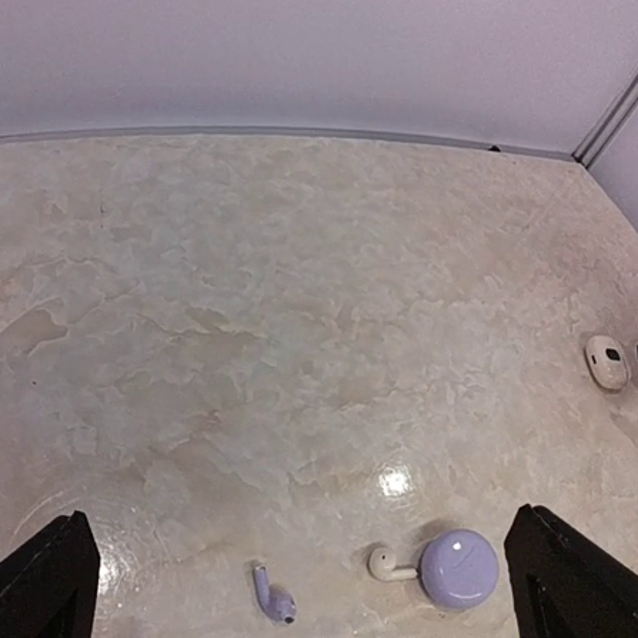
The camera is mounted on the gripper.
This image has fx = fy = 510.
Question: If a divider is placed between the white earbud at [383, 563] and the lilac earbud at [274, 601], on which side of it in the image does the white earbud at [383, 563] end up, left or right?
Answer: Right.

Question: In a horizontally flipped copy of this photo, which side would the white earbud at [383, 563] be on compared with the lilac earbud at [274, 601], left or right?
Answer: Left.

